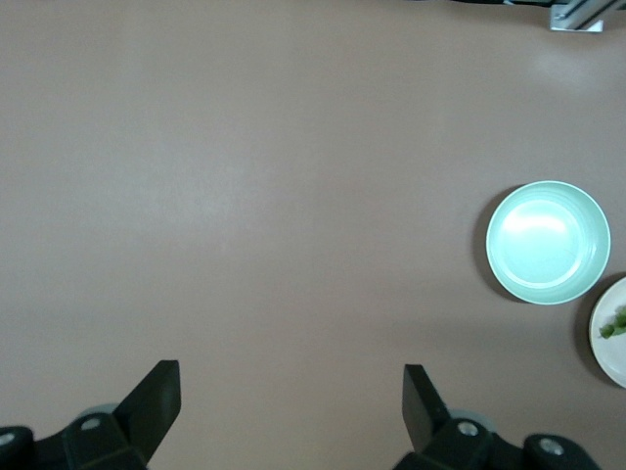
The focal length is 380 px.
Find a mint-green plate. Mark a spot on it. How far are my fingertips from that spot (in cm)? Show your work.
Where the fingertips would meet: at (292, 382), depth ~ 16.4 cm
Mint-green plate: at (549, 242), depth ~ 62.1 cm
Forward = object depth - fingertip depth = 62.1 - 16.4 = 45.7 cm
Right of the fingertips ~ 39.5 cm
Down from the fingertips ~ -5.7 cm
Distance = sqrt(forward**2 + right**2 + down**2) = sqrt(45.7**2 + 39.5**2 + (-5.7)**2) = 60.7 cm
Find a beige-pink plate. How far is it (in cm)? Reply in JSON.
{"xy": [603, 347], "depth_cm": 62.1}
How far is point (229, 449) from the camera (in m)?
0.642
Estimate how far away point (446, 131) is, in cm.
62.5
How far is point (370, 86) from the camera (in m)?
0.625
